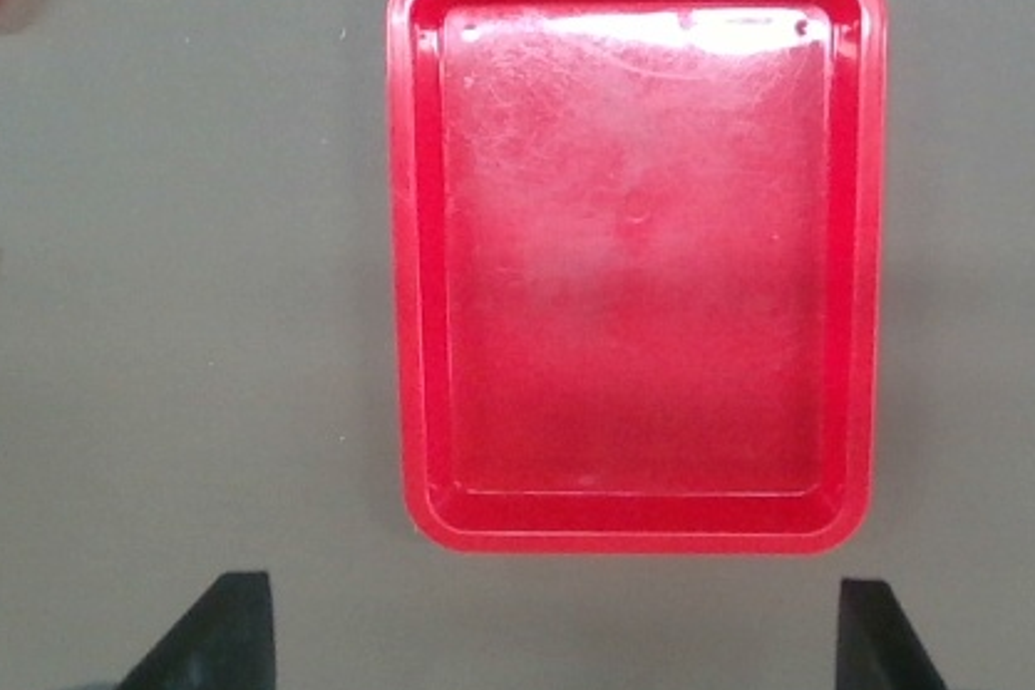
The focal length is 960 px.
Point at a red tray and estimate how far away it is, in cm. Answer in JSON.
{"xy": [636, 135], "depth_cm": 54.1}
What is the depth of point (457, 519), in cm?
55.2
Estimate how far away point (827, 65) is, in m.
0.531
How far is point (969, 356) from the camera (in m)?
0.556
